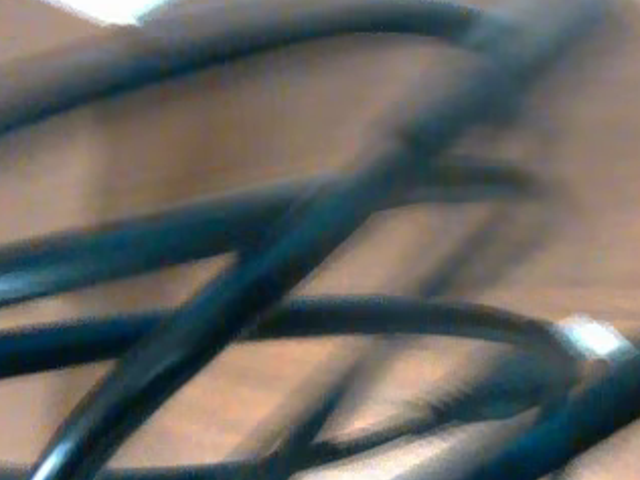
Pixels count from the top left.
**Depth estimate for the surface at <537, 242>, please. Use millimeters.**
Roughly 390 millimeters.

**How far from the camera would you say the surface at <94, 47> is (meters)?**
Roughly 1.002 meters.

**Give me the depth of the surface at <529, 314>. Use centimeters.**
The depth is 38.3 centimeters.

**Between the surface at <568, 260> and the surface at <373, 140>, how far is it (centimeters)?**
Looks like 21.2 centimeters.

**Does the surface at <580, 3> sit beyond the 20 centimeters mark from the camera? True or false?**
true

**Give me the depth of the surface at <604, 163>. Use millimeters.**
Estimated at 366 millimeters.

